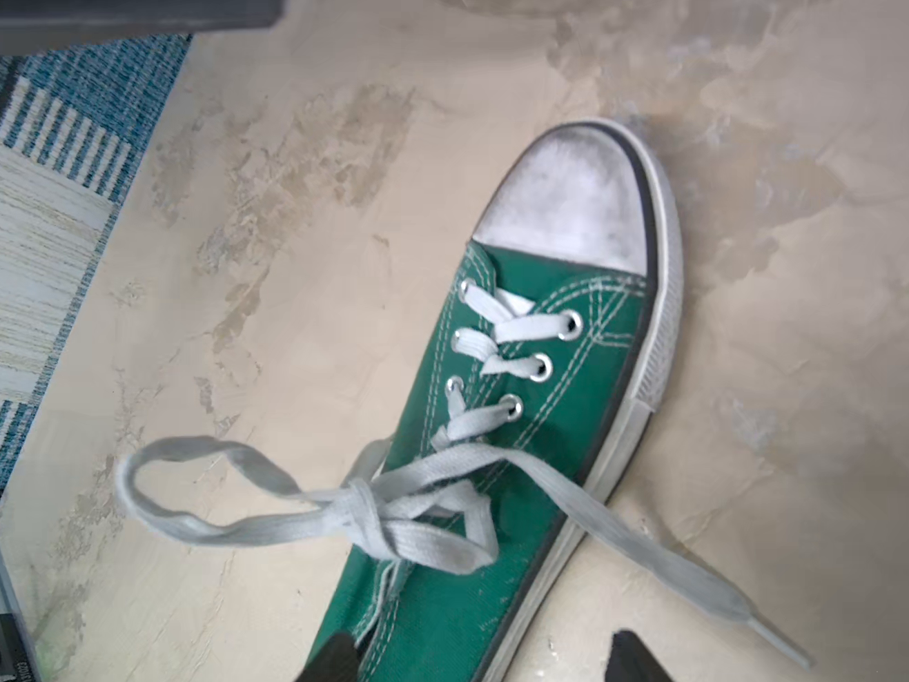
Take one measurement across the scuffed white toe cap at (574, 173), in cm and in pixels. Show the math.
True span ≈ 4.8 cm
Opposite edges: (559, 259), (584, 124)
Span in the image = √((584 - 559)² + (259 - 124)²) = 137 px
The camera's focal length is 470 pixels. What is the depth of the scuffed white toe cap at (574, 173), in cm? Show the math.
Depth = focal length × true span / span in the image = 470 × 4.8 / 137 = 16.5 cm
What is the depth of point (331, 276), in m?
0.292
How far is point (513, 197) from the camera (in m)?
0.175
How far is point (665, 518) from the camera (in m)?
0.162
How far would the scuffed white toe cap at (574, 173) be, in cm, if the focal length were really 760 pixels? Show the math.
Depth = focal length × true span / span in the image = 760 × 4.8 / 137 = 26.6 cm
